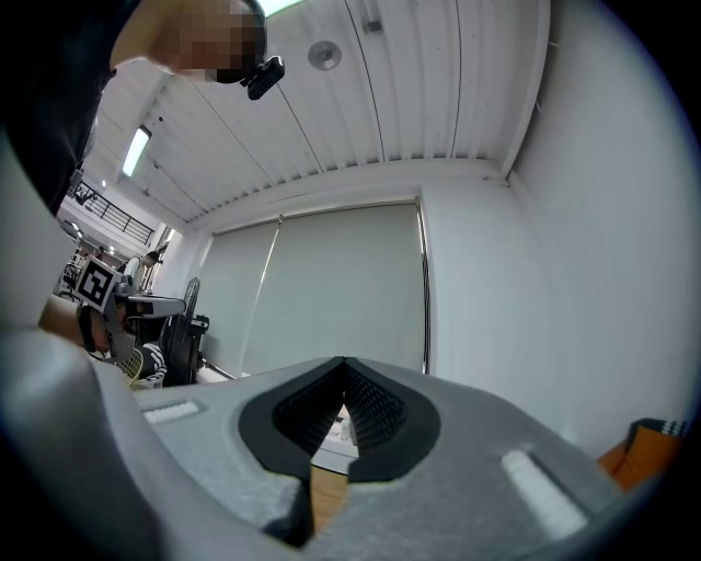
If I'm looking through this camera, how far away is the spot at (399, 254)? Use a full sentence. In this image, the depth of the spot at (399, 254) is roughly 1.51m.
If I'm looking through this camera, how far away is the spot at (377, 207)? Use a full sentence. In this image, the depth of the spot at (377, 207) is roughly 1.76m.
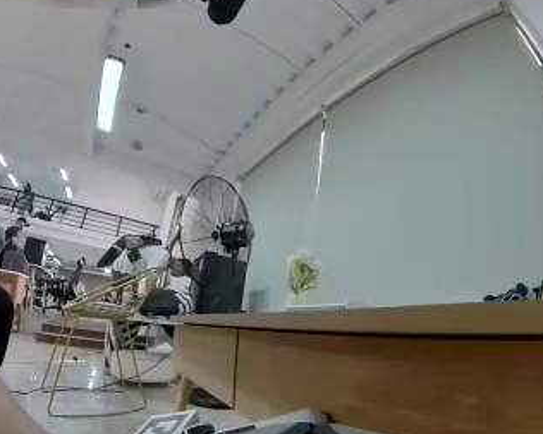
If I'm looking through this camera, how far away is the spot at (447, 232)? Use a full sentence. In this image, the depth of the spot at (447, 232) is roughly 1.17m.
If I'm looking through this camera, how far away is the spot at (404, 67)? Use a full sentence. In this image, the depth of the spot at (404, 67) is roughly 1.88m.
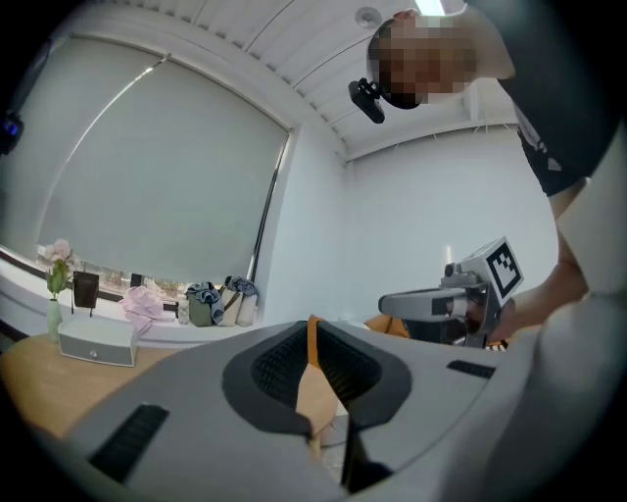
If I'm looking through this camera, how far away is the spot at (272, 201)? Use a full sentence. In this image, the depth of the spot at (272, 201) is roughly 1.39m.
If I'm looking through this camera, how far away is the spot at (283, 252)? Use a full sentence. In this image, the depth of the spot at (283, 252) is roughly 1.27m.
